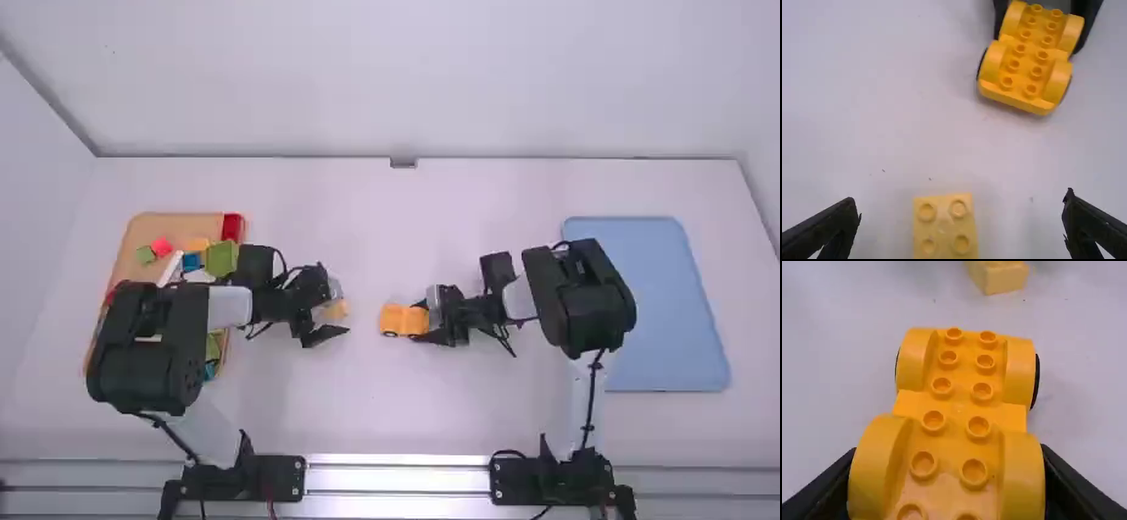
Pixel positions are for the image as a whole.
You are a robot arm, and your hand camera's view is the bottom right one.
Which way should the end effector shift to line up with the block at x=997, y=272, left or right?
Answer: Relative to the end effector, the block at x=997, y=272 falls on the right.
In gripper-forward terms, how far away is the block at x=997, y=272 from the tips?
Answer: Along where the gripper points, the separation between its tips and the block at x=997, y=272 is 12.3cm.
